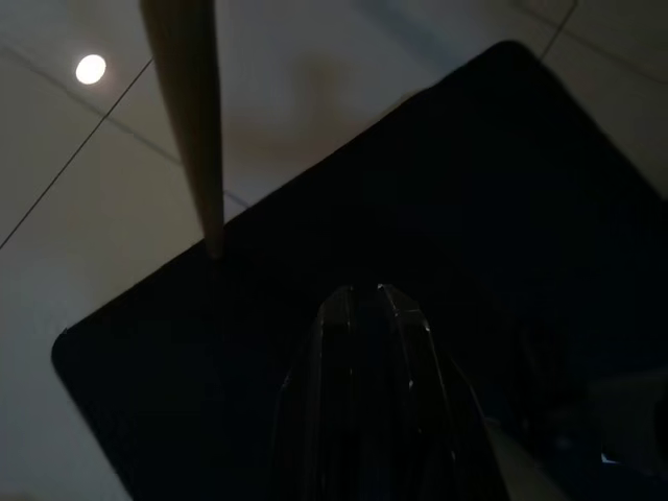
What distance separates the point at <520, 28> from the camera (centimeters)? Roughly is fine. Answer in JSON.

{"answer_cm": 84}

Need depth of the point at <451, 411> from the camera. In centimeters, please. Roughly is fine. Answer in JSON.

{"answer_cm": 7}

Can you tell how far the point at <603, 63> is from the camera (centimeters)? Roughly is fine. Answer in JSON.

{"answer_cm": 83}

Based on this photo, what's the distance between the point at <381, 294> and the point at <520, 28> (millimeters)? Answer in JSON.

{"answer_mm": 927}

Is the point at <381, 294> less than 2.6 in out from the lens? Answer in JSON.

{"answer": false}

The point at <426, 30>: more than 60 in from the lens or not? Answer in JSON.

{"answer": false}

